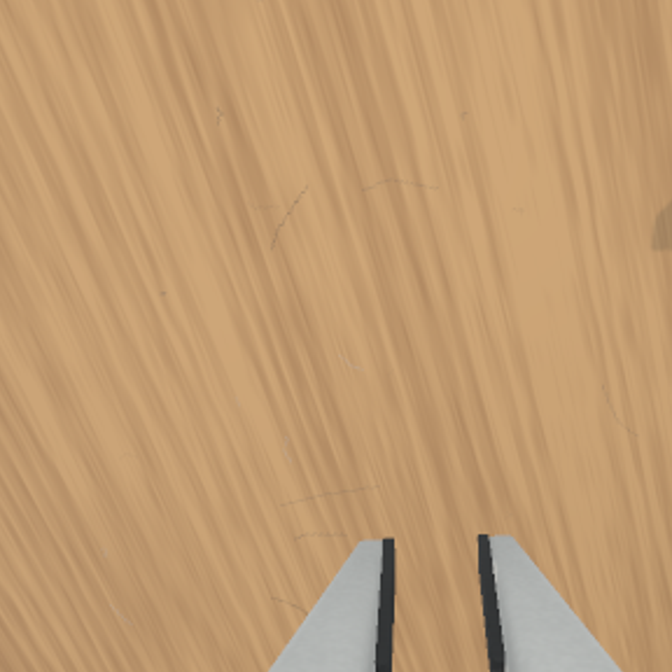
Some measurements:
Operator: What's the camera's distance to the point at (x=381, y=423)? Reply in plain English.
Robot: The distance from the camera to the point at (x=381, y=423) is 124 mm.
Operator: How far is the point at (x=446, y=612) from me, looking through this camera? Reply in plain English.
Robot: The z-distance from the camera to the point at (x=446, y=612) is 134 mm.
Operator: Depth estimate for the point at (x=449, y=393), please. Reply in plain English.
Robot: The camera is separated from the point at (x=449, y=393) by 122 mm.
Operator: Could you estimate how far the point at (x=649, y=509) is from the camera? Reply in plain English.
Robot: The point at (x=649, y=509) is at a depth of 125 mm.
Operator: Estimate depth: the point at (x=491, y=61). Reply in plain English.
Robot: The depth at the point at (x=491, y=61) is 107 mm.
